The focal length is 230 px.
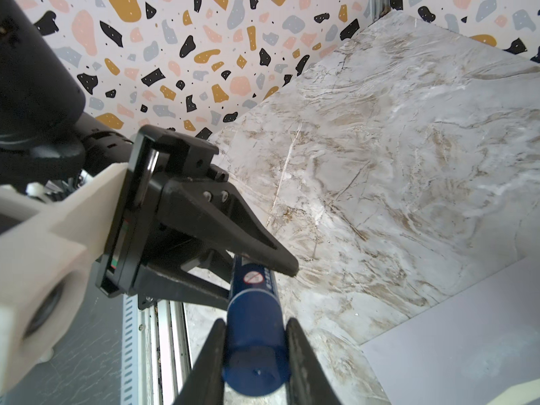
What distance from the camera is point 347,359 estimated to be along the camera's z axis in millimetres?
299

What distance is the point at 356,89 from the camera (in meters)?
0.505

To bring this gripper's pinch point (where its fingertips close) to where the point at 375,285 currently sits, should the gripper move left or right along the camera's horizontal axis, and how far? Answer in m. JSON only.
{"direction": "right", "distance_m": 0.152}

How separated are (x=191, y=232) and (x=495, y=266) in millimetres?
361

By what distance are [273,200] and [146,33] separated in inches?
17.51

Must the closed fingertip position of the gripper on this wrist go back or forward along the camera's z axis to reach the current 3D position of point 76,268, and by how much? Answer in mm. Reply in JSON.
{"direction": "back", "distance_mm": 19}

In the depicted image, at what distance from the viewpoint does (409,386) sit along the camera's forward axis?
0.882ft

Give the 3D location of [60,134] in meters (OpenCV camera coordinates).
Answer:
(-0.129, -0.040, 0.132)

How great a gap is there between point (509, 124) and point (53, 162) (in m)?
0.549

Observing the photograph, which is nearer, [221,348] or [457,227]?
[221,348]

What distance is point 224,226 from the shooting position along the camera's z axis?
0.388ft

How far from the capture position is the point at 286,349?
0.080 meters

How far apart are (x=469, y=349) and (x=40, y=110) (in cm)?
42.4

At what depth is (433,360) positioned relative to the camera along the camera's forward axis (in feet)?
0.892

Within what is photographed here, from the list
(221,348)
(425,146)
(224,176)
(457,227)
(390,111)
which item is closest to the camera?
(221,348)

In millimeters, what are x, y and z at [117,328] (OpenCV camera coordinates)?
(-310, 239, 444)

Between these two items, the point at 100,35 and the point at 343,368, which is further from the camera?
the point at 100,35

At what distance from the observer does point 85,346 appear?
17.75 inches

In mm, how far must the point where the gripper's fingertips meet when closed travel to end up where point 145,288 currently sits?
72

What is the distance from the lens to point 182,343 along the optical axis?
1.266ft

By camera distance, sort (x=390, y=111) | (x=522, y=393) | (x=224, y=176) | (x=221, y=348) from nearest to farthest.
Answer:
(x=221, y=348) < (x=224, y=176) < (x=522, y=393) < (x=390, y=111)

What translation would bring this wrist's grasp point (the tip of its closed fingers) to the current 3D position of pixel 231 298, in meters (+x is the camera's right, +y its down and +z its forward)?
(-0.011, -0.008, 0.010)

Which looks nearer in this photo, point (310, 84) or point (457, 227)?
point (457, 227)

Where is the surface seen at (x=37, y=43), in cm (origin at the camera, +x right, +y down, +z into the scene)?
(-11.9, -7.6, 10.8)

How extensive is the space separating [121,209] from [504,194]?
441 mm

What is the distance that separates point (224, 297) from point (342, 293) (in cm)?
25.2

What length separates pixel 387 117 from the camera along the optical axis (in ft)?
1.455
